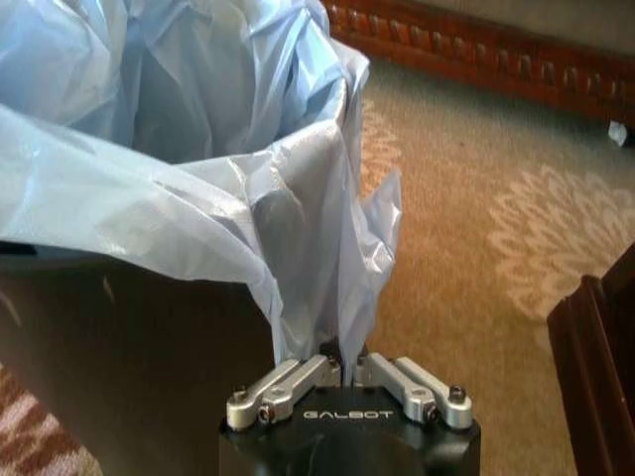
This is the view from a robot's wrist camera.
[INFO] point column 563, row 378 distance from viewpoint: 15.2 in
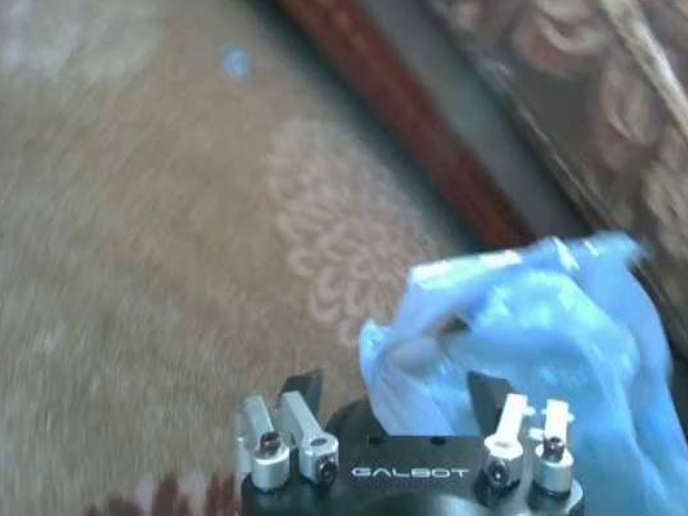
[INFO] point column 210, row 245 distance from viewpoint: 18.2 in
